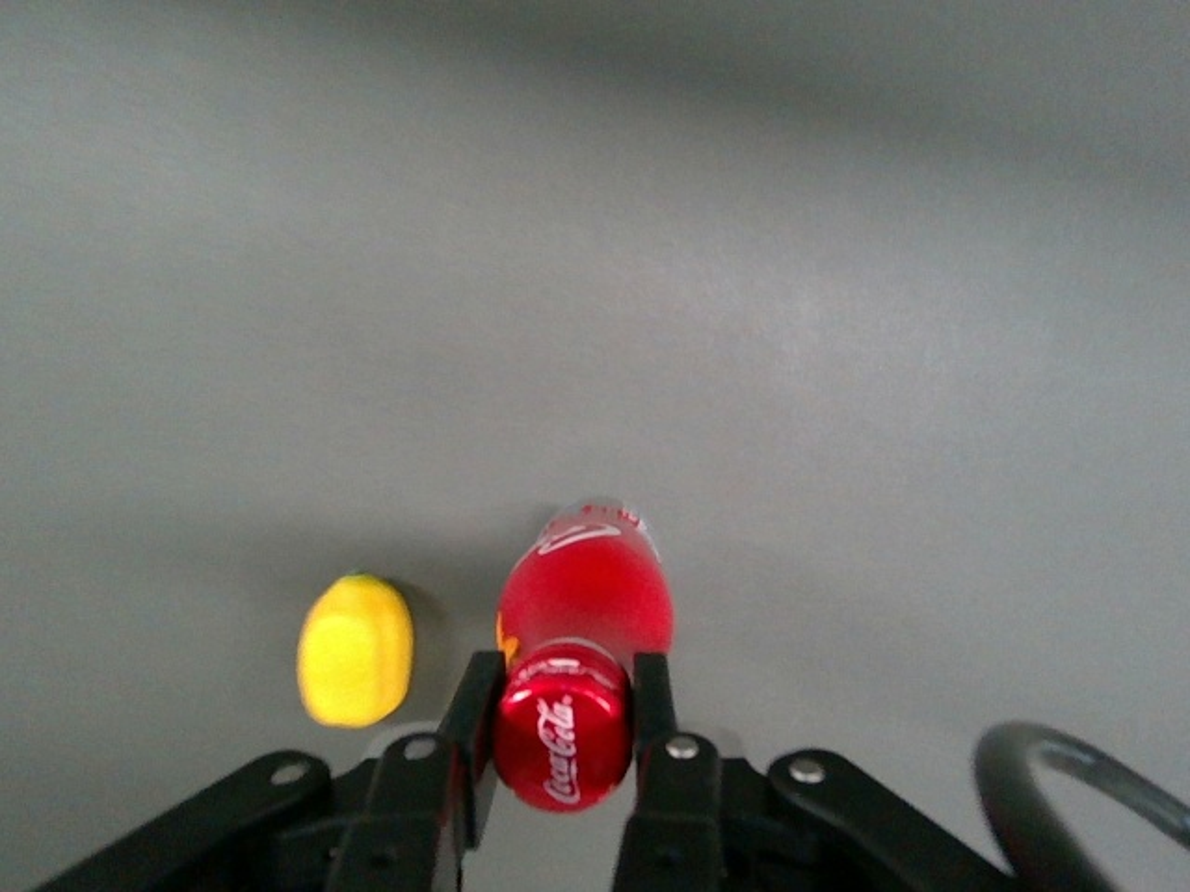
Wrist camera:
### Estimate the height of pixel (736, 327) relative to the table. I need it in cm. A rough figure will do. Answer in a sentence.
Its height is 0 cm.

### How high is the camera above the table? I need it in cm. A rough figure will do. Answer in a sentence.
It's 38 cm up.

